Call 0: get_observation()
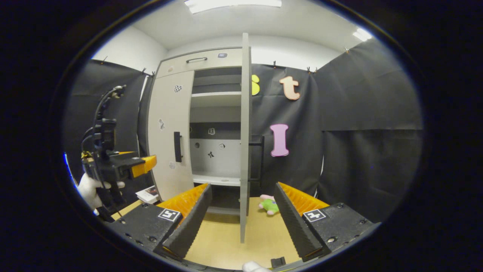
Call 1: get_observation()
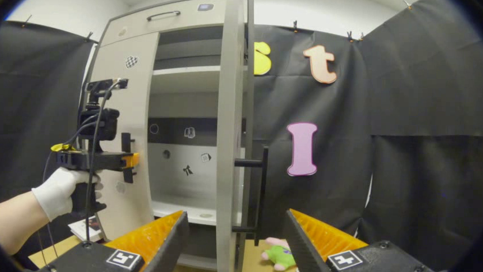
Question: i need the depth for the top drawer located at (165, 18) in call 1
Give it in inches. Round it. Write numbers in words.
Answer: Seventeen inches

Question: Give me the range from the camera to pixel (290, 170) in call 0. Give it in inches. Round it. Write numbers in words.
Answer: Forty-one inches

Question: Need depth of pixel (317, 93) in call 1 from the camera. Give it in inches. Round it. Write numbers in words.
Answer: Thirty-eight inches

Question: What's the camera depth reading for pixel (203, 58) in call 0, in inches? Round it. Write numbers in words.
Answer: Eighteen inches

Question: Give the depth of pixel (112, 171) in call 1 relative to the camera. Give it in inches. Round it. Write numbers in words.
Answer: Seventeen inches

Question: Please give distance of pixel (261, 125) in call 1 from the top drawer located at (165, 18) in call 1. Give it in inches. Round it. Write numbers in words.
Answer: Twenty-nine inches

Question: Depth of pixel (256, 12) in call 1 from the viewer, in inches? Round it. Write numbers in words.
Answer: Forty-one inches

